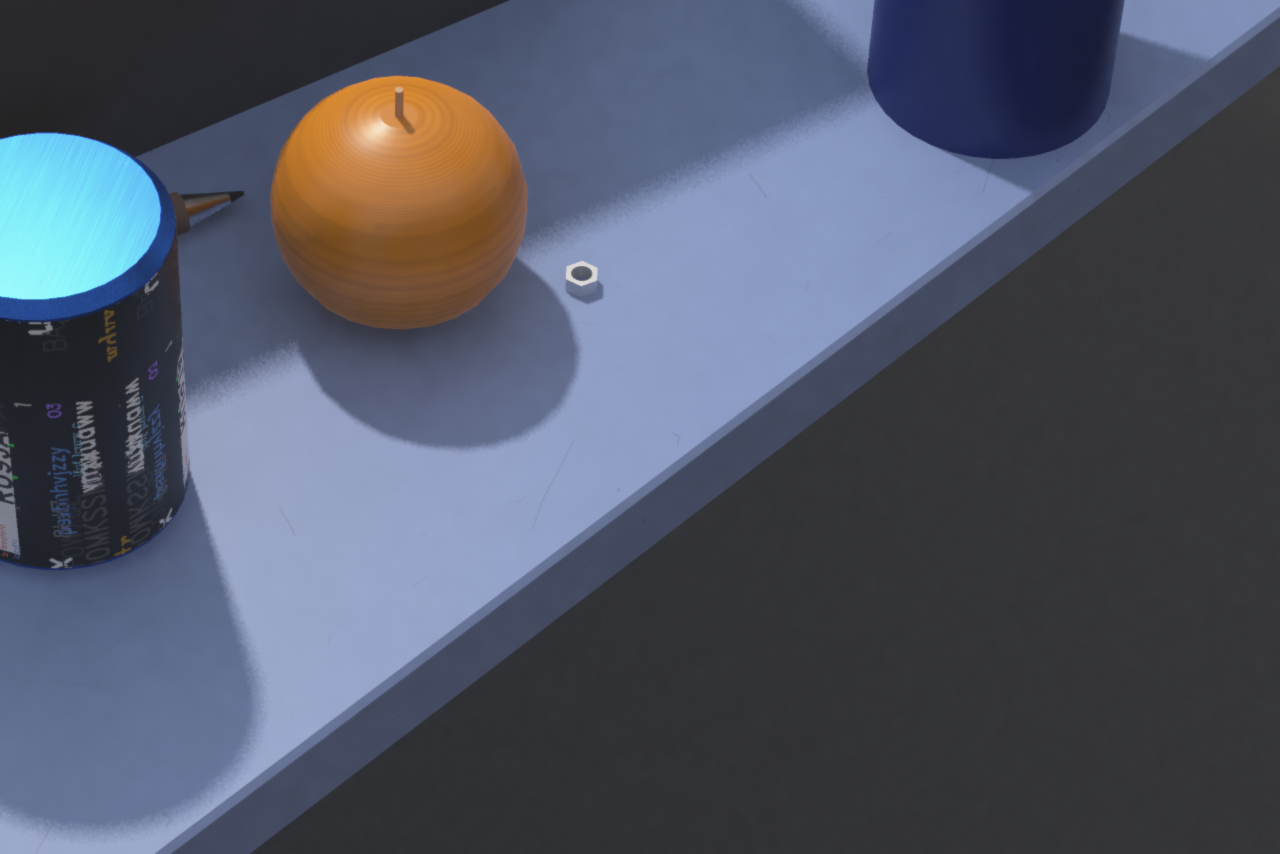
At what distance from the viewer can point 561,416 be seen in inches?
49.69

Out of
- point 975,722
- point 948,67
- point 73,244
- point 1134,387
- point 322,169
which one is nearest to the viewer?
point 73,244

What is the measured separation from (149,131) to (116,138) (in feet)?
0.040

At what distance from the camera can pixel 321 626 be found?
1.201 m

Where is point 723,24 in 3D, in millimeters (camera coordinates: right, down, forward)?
(28, -133, 1388)

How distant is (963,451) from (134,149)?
874mm

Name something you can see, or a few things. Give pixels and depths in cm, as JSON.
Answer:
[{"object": "nut", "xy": [581, 272], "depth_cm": 130.2}]

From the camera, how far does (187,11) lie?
1.304 meters

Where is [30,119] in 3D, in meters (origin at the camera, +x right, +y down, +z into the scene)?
(-0.188, -0.095, 1.294)

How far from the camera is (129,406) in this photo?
1.171 meters

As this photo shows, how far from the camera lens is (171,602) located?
1.205 metres

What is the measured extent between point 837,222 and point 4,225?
294 millimetres

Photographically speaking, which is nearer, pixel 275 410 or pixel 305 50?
pixel 275 410

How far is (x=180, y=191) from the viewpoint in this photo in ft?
4.339

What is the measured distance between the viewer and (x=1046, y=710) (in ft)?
6.627

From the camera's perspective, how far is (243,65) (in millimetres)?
1335

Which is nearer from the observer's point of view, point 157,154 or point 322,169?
point 322,169

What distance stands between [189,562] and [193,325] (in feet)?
0.317
